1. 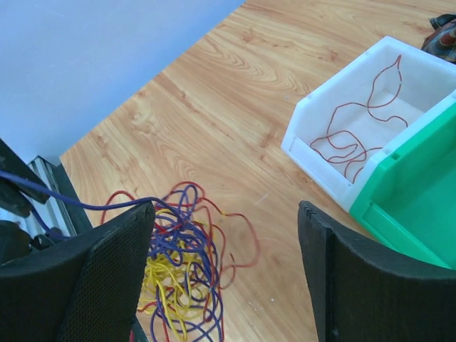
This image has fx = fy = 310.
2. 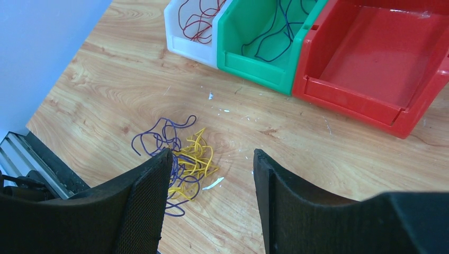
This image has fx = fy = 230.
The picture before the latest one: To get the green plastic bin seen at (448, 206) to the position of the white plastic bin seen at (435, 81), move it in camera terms 0 cm to the left, 14 cm up and 2 cm forward.
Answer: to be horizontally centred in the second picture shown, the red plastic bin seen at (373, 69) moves left.
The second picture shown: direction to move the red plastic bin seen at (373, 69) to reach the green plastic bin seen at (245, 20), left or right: left
